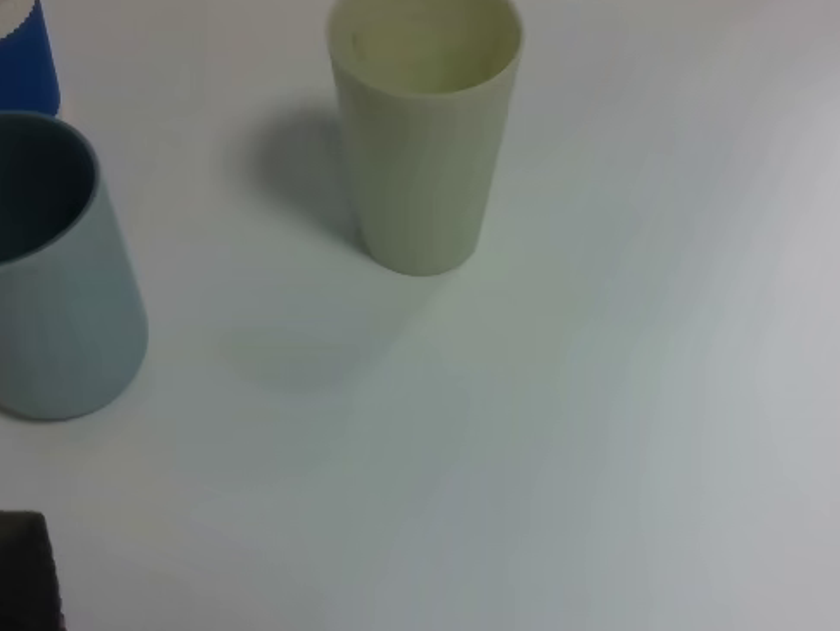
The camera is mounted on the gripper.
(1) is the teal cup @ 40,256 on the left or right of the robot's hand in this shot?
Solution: left
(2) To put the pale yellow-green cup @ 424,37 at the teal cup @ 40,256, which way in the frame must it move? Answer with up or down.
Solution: down
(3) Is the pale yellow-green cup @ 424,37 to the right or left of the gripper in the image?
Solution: left
